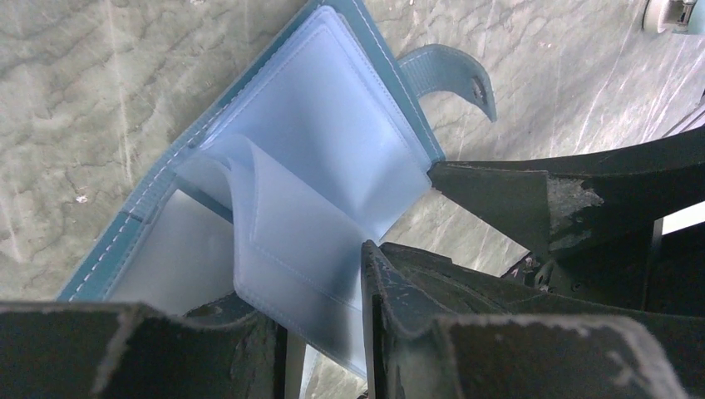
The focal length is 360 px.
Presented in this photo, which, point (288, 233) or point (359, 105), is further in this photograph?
point (359, 105)

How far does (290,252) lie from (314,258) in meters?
0.011

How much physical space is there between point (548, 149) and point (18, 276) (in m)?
0.281

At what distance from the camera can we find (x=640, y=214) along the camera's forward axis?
13.3cm

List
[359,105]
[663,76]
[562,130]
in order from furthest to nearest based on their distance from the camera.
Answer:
1. [663,76]
2. [562,130]
3. [359,105]

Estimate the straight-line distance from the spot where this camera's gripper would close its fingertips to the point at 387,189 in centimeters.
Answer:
3.4

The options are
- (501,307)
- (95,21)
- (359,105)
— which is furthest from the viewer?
(359,105)

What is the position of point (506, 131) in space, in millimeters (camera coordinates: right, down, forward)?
(91, -41, 210)

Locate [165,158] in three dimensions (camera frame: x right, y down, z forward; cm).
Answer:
(-5.7, -1.3, 10.9)

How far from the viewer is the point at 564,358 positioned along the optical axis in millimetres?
31

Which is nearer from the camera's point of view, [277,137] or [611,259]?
[277,137]

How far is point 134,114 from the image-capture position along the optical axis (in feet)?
0.329

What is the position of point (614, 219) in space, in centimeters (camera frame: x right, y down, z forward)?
(10.4, 0.7, 14.0)

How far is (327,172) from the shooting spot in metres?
0.136

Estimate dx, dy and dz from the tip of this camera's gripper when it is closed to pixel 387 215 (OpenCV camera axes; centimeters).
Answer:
(2.3, -1.1, 2.1)

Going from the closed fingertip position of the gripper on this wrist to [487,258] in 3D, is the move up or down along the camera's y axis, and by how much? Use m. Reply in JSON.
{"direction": "down", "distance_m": 0.024}

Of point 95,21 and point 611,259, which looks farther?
point 611,259

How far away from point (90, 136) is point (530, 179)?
0.153 metres

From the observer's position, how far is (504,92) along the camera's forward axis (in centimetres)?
19.3

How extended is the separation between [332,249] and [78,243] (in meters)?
0.076

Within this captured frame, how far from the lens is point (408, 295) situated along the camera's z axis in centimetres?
8.6

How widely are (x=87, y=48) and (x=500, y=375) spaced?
0.111 m

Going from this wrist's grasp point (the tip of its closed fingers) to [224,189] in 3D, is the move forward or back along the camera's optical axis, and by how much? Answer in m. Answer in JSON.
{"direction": "back", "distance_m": 0.033}

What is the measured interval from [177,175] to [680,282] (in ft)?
0.545

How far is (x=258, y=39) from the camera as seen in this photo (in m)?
0.111

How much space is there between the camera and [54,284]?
107 millimetres

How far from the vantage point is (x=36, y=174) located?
0.093 meters
